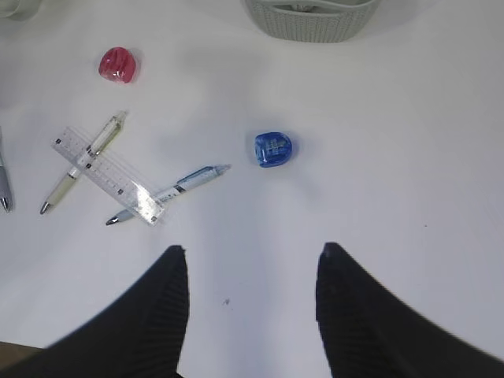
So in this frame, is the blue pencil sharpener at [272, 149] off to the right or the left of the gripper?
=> right
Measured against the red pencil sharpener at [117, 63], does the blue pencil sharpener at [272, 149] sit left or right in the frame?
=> right
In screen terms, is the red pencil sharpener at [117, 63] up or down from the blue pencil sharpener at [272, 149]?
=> up
